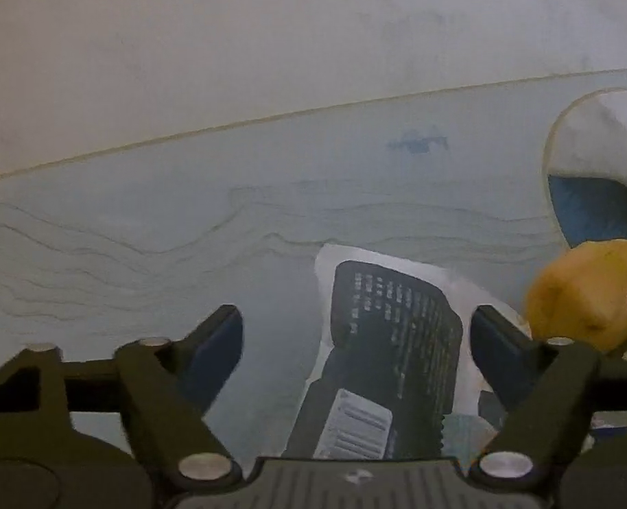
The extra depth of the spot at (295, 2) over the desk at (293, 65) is 51 mm.
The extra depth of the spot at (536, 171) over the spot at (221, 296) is 44 mm.
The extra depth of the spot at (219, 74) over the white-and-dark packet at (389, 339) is 165 mm.
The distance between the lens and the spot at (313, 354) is 209 mm.
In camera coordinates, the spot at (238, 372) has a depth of 204 mm.
